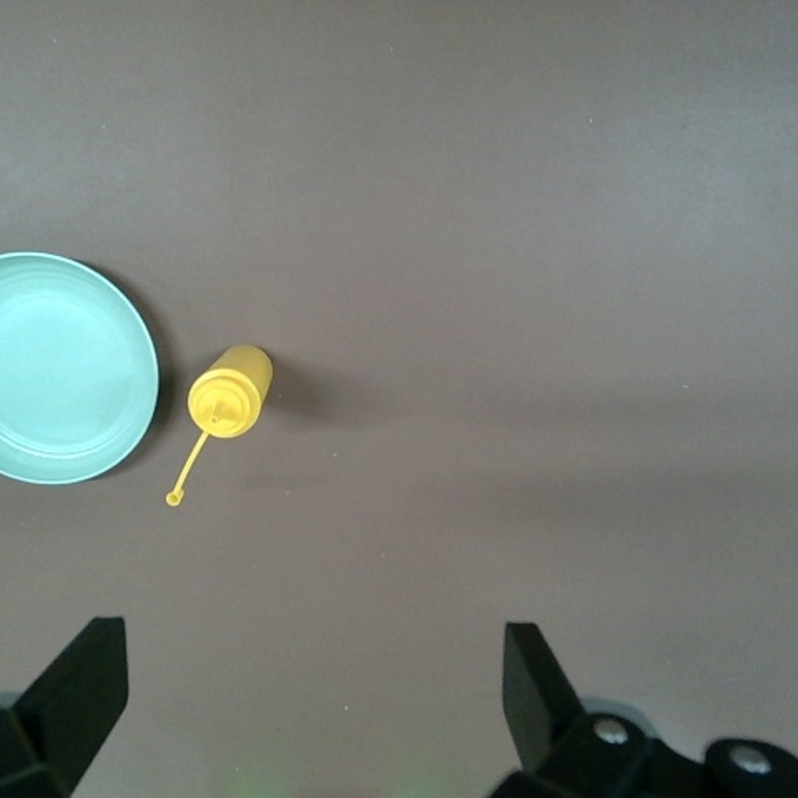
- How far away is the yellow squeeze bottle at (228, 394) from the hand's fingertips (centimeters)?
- 27.2 cm, roughly.
